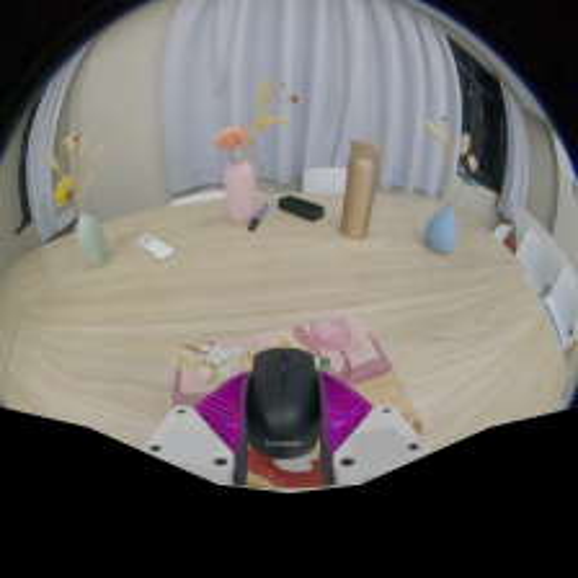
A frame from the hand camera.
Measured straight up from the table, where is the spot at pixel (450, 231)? 2.8 in
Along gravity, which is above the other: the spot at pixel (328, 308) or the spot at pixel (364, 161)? the spot at pixel (364, 161)
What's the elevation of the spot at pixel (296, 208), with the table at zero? 0.8 in
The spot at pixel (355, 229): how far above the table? 1.0 in
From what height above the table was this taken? 9.3 in
